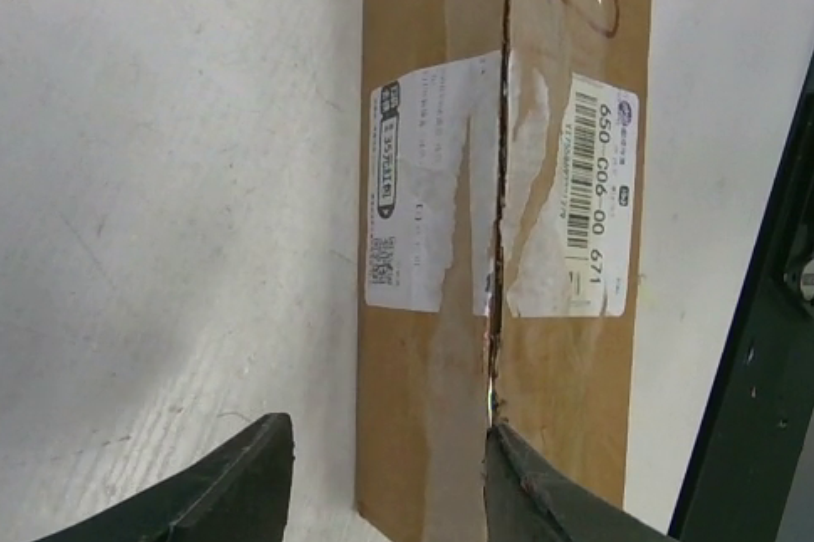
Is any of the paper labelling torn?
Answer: Yes, it is torn
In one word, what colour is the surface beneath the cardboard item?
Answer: White
Does the end effector need a leftward or rightward shift to align with the box located at (504, 235)?
Answer: right
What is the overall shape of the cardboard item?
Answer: Long and rectangular
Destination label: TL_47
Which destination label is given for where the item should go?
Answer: The destination label is TL_47.
Forward gap along the tool axis between gripper tips and the box located at (504, 235)?
Answer: 2.7 in
